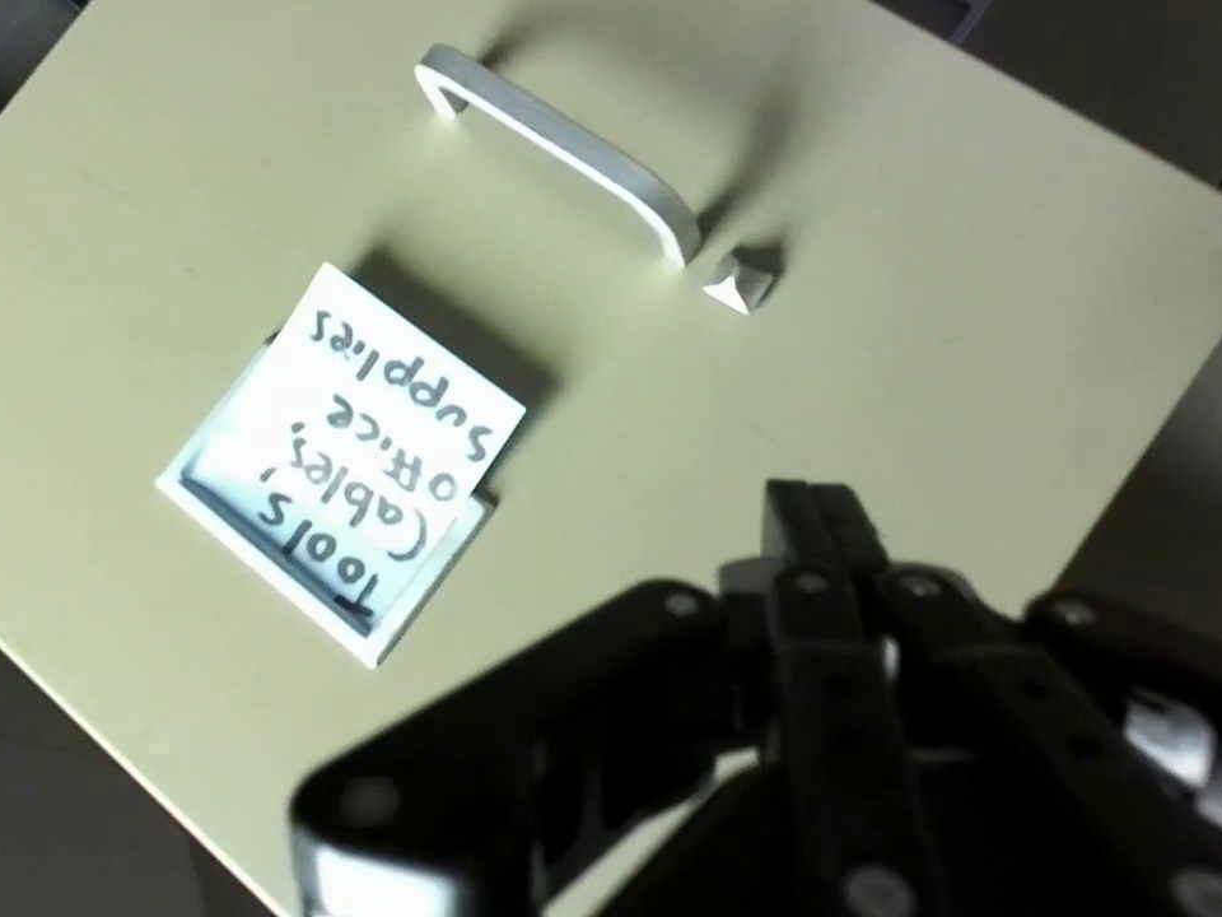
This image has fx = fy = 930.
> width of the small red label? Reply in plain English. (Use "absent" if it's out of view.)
absent
